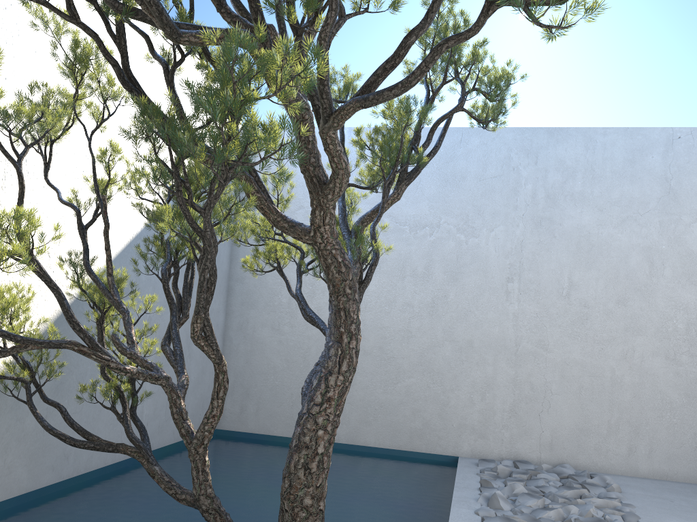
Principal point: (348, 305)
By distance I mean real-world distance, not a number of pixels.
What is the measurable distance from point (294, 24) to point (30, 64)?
195cm

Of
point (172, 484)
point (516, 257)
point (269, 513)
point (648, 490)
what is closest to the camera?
point (172, 484)

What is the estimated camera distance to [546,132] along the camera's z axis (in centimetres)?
495

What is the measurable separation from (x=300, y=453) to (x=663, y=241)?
151 inches

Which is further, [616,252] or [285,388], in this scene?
[285,388]

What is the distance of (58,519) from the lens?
2900 mm

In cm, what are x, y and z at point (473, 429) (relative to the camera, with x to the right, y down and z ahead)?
(102, 103, 493)

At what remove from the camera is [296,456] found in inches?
82.9

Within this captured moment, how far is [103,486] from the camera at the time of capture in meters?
3.51

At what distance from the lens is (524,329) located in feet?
16.0

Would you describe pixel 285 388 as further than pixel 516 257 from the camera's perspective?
Yes

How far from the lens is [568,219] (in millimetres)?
4871

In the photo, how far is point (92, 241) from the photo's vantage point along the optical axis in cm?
352

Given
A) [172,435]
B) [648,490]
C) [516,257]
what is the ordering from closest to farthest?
1. [648,490]
2. [172,435]
3. [516,257]

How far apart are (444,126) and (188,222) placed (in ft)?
4.53

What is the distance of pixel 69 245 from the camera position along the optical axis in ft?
10.9

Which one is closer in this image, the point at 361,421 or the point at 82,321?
the point at 82,321

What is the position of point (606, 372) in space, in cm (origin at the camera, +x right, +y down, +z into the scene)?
(203, 54, 474)

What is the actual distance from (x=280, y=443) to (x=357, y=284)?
321 cm

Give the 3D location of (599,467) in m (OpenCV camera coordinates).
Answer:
(1.96, 1.28, 4.71)

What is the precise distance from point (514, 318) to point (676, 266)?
4.22 ft

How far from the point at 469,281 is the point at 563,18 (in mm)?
3897

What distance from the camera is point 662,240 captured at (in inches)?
186
